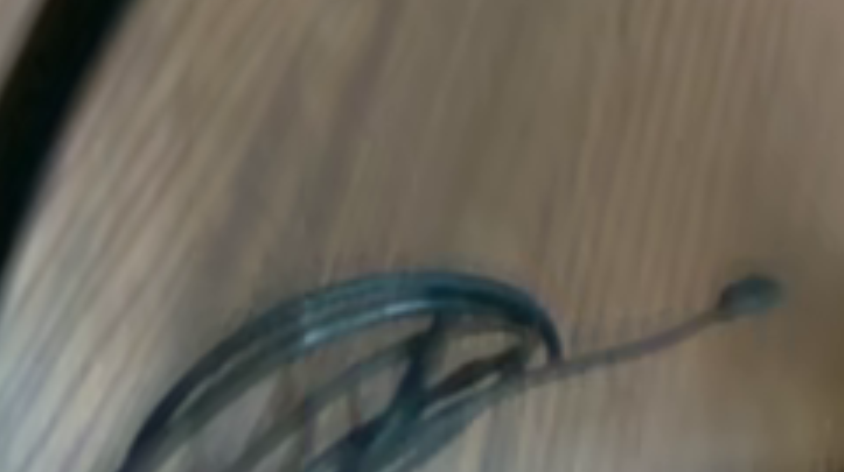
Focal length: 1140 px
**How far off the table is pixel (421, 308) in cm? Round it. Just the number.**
0

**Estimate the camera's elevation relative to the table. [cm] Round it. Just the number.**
33

